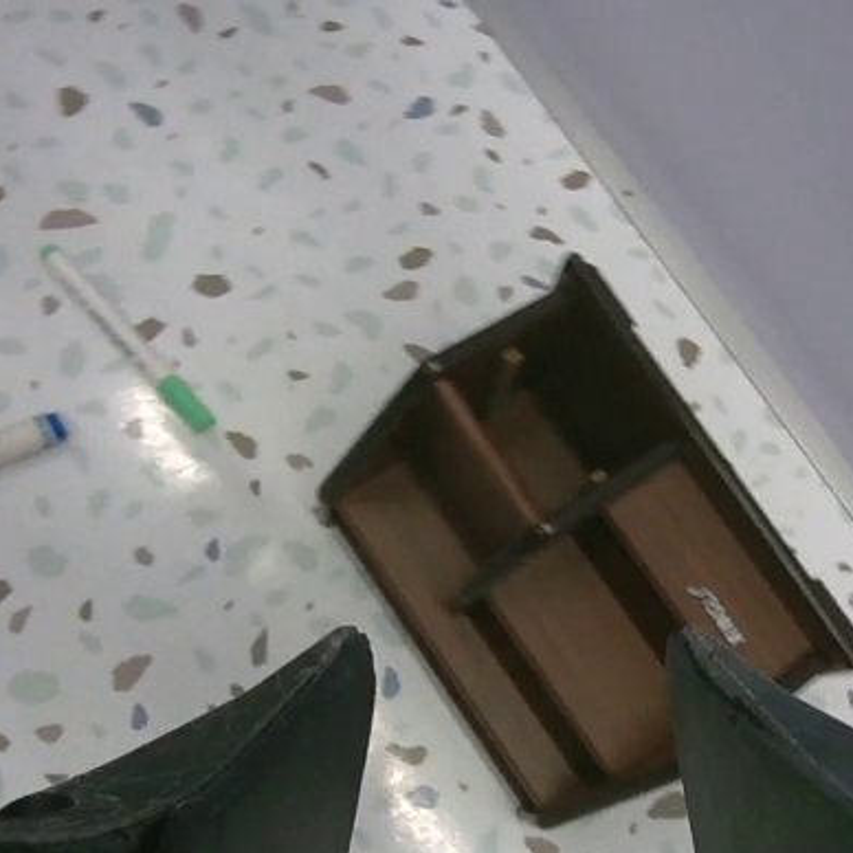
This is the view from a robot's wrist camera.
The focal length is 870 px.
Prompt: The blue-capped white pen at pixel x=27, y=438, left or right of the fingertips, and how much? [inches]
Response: Roughly 9.2 inches to the left.

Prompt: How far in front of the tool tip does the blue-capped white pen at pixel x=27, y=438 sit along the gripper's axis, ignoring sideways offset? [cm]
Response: Roughly 21.2 centimeters ahead of the tips.

